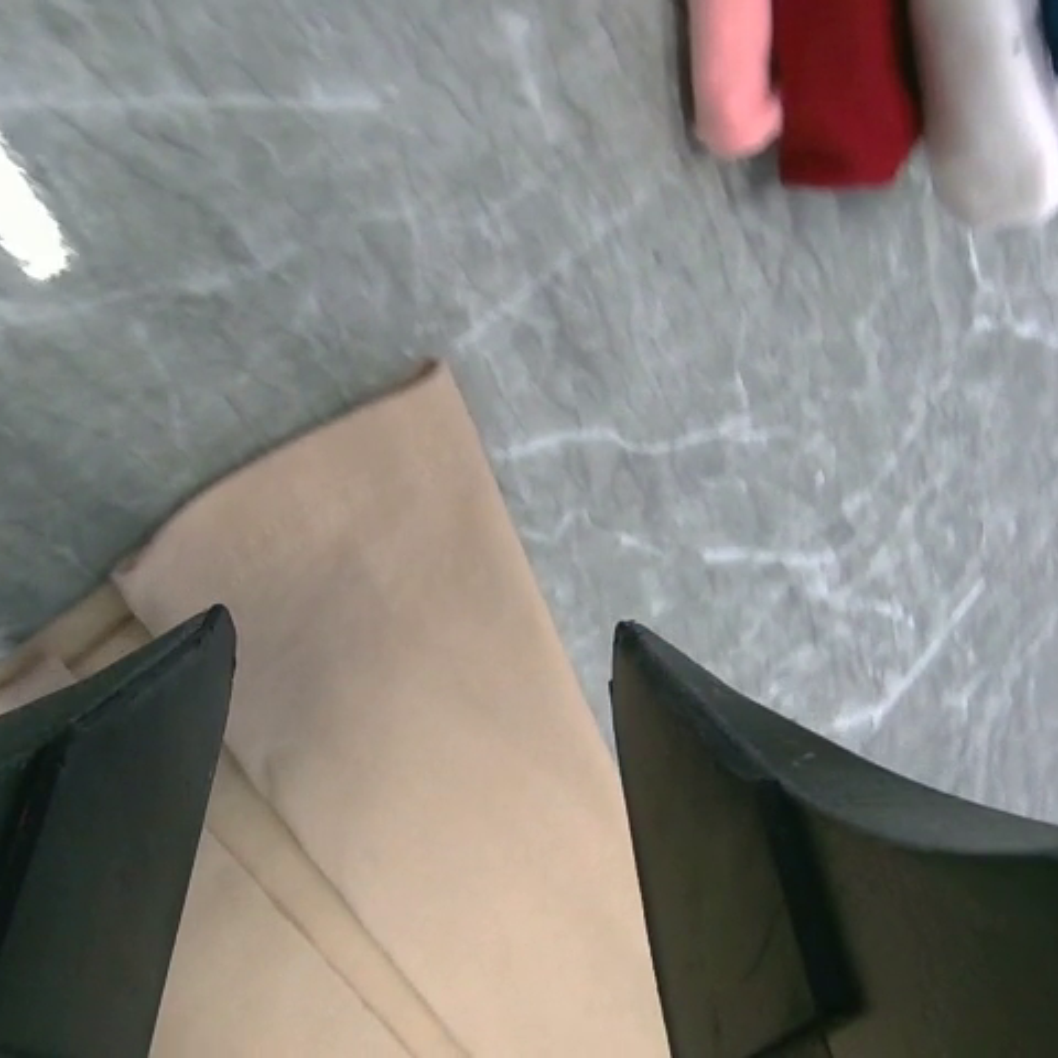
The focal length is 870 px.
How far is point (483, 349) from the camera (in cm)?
22.9
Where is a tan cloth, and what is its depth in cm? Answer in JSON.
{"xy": [411, 887], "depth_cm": 26.5}
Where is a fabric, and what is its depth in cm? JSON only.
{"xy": [843, 56], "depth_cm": 22.1}
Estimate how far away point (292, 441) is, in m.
0.20
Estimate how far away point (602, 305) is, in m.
0.25
